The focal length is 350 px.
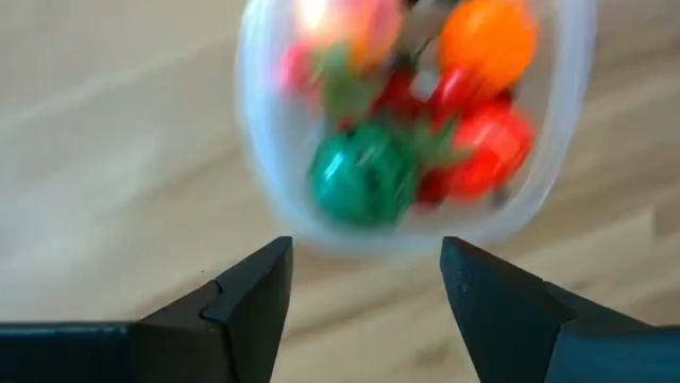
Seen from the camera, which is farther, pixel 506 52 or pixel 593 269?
pixel 593 269

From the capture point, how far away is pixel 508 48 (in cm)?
16.6

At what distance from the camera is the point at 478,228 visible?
0.252 meters

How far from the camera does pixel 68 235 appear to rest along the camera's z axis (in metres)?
0.221

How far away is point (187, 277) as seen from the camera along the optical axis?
0.786 ft

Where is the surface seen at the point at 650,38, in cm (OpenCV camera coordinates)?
(19.9, -10.1, 22.1)

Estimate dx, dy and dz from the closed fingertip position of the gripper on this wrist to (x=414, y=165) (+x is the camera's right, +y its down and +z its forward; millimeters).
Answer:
(25, -34, 61)

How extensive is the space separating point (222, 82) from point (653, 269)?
365 millimetres

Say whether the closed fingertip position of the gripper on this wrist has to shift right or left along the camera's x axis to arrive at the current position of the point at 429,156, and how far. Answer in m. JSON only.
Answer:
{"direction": "right", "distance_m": 0.034}

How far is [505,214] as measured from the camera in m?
0.251

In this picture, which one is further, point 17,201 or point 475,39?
point 17,201

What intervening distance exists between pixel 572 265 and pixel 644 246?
0.062m

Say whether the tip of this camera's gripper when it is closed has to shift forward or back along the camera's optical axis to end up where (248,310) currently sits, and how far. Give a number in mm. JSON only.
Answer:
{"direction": "back", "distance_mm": 41}

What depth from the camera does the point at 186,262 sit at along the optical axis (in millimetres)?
236

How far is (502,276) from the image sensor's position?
77 millimetres

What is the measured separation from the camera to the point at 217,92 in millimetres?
202

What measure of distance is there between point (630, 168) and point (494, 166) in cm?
15.5

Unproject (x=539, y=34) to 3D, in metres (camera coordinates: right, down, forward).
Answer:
(0.123, -0.101, 0.214)

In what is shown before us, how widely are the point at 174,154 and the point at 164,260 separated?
0.075 meters

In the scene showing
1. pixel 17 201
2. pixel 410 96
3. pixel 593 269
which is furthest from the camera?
pixel 593 269

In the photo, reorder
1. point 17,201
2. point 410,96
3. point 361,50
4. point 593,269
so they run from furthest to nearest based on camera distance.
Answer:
point 593,269, point 17,201, point 410,96, point 361,50

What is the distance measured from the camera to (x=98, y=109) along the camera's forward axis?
198 millimetres

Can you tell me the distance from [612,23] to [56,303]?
413mm

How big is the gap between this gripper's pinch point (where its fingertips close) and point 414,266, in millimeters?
157

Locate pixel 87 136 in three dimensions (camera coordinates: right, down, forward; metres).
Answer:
(-0.152, -0.035, 0.203)

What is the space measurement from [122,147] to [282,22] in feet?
0.398
